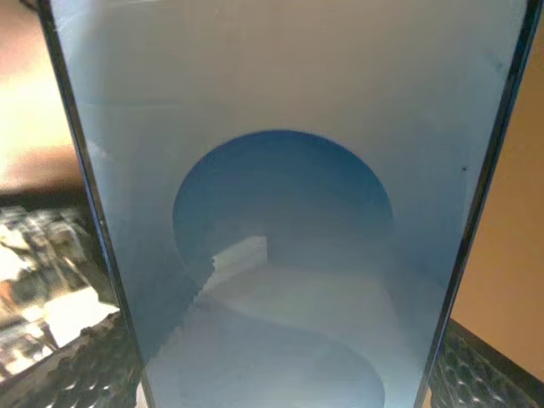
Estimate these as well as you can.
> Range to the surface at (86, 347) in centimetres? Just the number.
8.2
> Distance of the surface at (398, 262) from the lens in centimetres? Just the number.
7.2
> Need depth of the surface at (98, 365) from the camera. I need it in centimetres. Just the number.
8.4
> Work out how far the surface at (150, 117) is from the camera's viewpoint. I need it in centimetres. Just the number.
6.4
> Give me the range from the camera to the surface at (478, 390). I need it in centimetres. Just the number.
7.6
